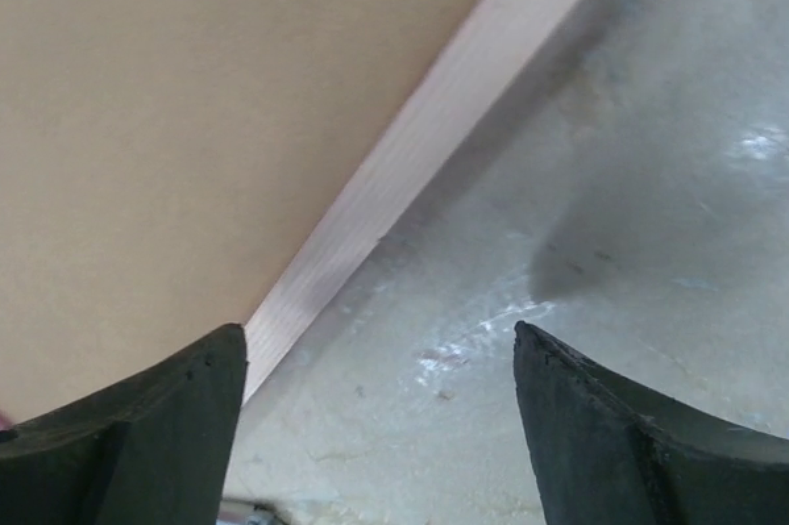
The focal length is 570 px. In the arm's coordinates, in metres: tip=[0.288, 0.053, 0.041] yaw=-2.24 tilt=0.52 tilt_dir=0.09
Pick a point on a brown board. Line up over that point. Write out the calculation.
Brown board: pixel (113, 87)
Where the gripper would land: (413, 290)
Offset right in the picture ≈ -0.086 m
Offset up in the picture ≈ 0.057 m
Picture right, in the arm's axes = (cos(yaw), sin(yaw)) = (cos(-2.24), sin(-2.24)) = (-0.620, -0.784)
Picture up, in the arm's axes = (-sin(yaw), cos(yaw)) = (0.784, -0.620)
Move = offset right × picture right + offset up × picture up = -0.086 × (-0.620, -0.784) + 0.057 × (0.784, -0.620) = (0.098, 0.032) m
Target = tip + move = (0.288, 0.053) + (0.098, 0.032) = (0.386, 0.085) m
Distance to move = √(0.098² + 0.032²) = 0.103 m
Lined up before the move (within 0.02 m)? 0.103 ≥ 0.02, so no
